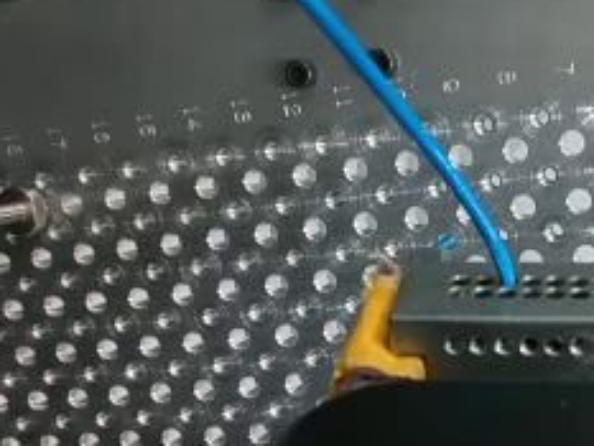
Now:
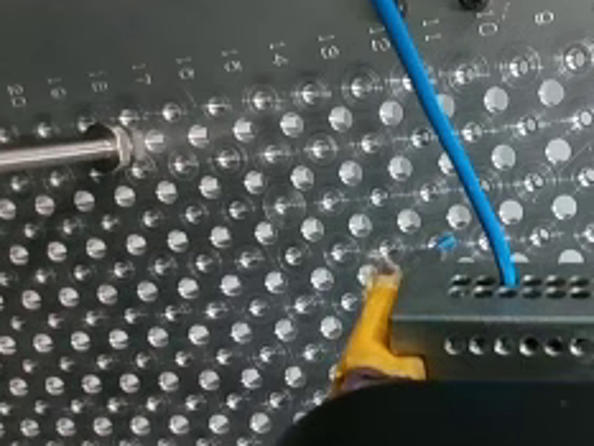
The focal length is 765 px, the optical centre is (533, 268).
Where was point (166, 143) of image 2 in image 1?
[83, 206]
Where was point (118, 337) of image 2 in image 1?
[37, 399]
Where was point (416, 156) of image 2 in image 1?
[330, 217]
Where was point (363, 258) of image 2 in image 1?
[281, 316]
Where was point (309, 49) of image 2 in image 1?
[223, 114]
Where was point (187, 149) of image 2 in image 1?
[103, 211]
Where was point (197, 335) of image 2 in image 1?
[117, 396]
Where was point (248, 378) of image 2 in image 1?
[169, 438]
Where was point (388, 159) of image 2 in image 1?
[303, 220]
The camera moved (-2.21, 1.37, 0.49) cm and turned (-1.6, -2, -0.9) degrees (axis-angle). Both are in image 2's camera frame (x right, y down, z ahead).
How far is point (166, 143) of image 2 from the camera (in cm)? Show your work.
Match in image 1: (83, 206)
Lens distortion: small
With the camera's turn undone = (83, 206) rotated by (1.6, 2, 0.9) degrees = (118, 179)
Disparity in x = 118 - 166 = -48 px
Pixels from centre = 118 - 533 = -415 px
Depth = (focal length · move right - pixels from centre · move ahead) / disparity = (765 · (-2.21) - (-415) · 0.49) / (-48) = (-1690.65 - (-203.35)) / (-48) = -1487.3 / (-48) = 31.0 cm
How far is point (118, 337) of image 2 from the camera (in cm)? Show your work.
Match in image 1: (37, 399)
Lens distortion: small
With the camera's turn undone = (37, 399) rotated by (1.6, 2, 0.9) degrees = (74, 367)
Disparity in x = 74 - 118 = -44 px
Pixels from centre = 74 - 533 = -459 px
Depth = (focal length · move right - pixels from centre · move ahead) / disparity = (765 · (-2.21) - (-459) · 0.49) / (-44) = (-1690.65 - (-224.91)) / (-44) = -1465.74 / (-44) = 33.3 cm
